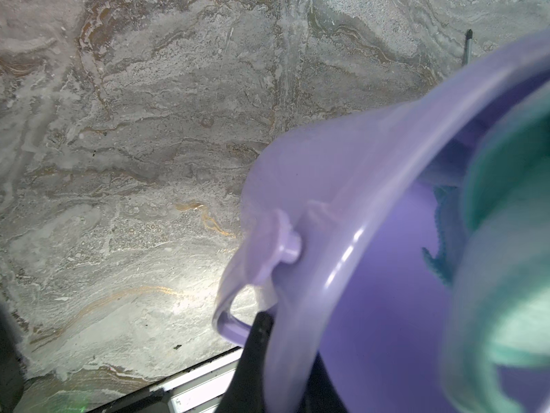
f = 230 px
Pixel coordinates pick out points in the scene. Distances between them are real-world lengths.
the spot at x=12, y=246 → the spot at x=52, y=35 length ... 18.4 centimeters
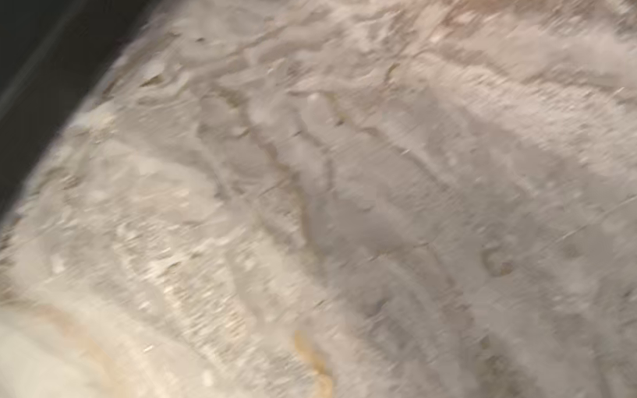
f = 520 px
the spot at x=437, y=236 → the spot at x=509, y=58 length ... 9.5 centimeters
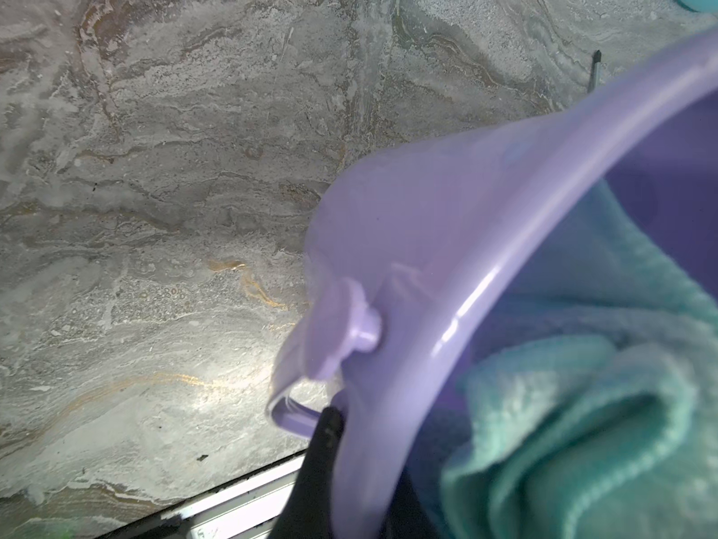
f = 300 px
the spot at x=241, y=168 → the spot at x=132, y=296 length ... 11.9 centimeters
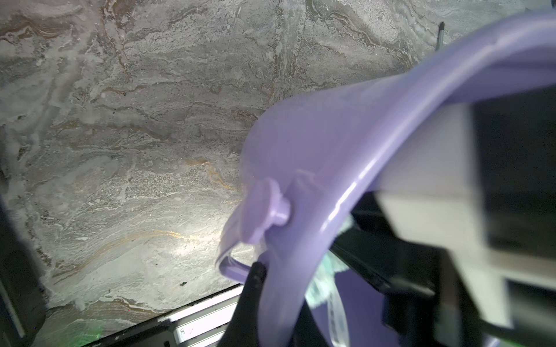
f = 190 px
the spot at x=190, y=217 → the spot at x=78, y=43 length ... 20.6 centimeters
